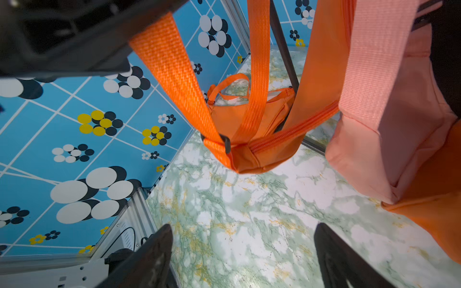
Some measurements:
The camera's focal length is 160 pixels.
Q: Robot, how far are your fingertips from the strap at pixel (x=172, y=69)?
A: 3.7 in
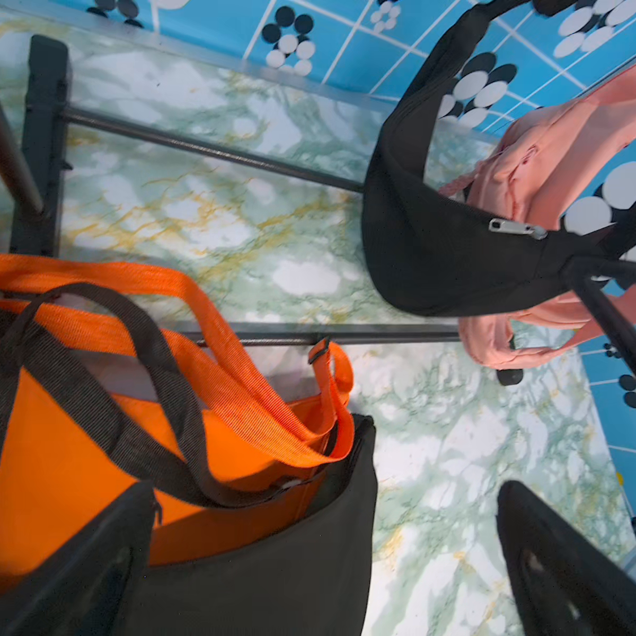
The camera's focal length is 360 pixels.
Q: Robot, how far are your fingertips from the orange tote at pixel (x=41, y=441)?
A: 8.6 in
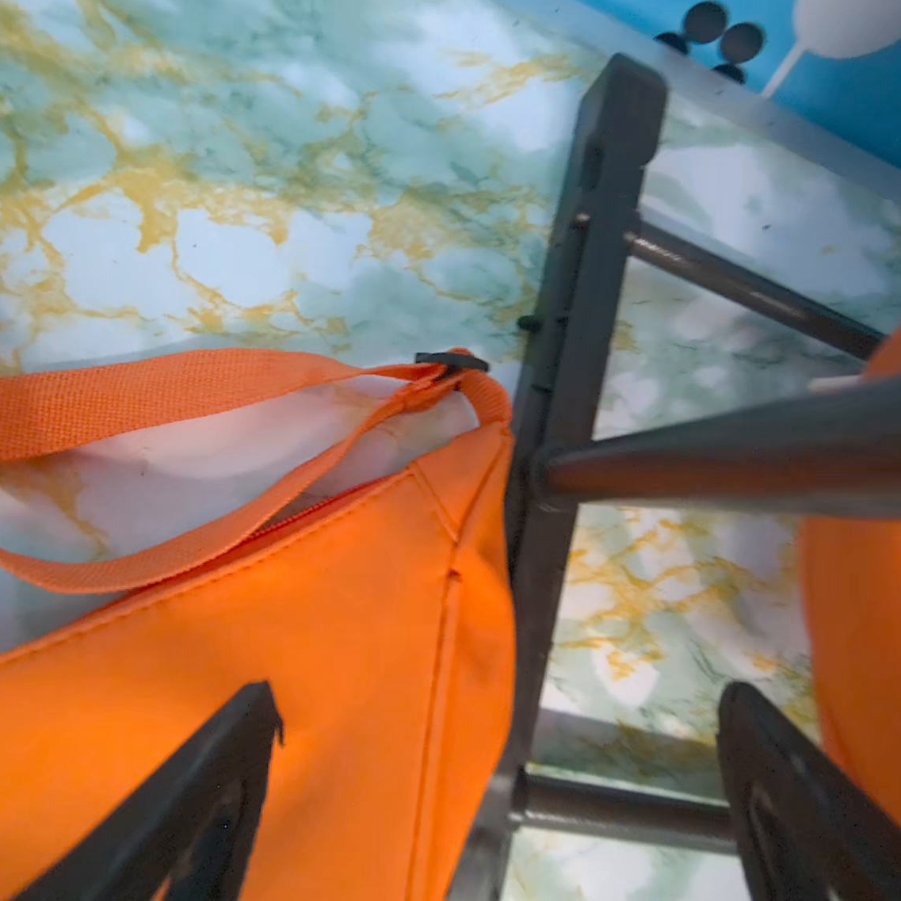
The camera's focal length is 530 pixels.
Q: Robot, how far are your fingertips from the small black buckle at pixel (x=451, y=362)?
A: 4.2 in
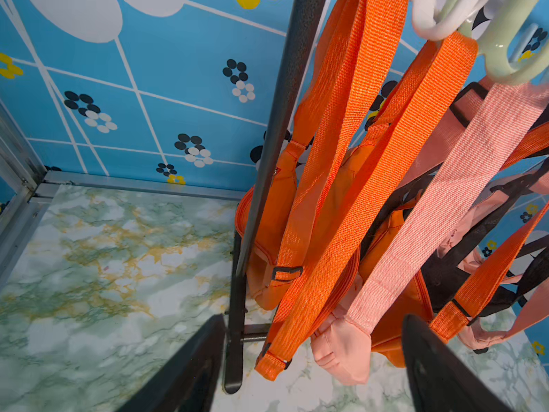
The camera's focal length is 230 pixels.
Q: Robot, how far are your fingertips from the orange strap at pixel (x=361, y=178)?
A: 4.4 in
